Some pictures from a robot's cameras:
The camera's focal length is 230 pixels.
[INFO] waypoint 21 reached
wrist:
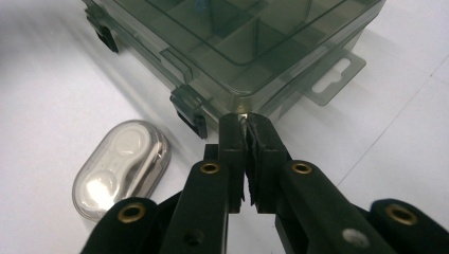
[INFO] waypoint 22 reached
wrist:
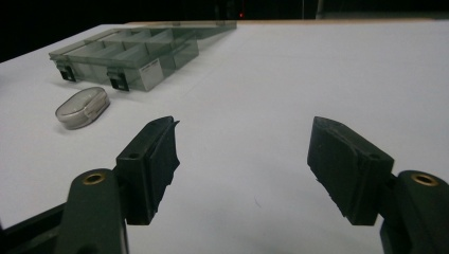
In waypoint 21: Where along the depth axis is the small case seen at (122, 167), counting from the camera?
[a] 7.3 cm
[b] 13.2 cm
[b]
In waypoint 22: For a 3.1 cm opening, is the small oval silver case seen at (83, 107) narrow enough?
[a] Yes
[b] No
[b]
